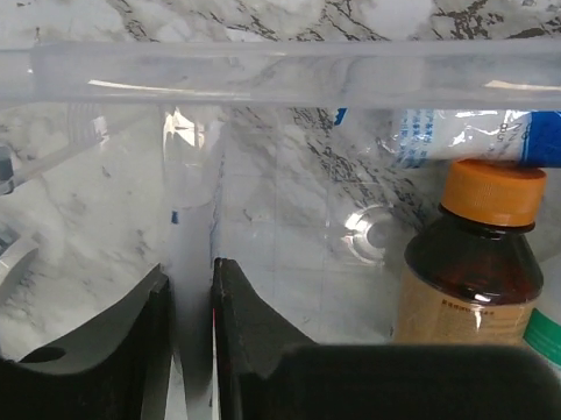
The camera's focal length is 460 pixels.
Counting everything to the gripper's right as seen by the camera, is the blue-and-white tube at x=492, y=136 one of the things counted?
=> yes
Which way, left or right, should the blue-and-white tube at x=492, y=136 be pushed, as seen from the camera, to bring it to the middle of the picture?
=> left
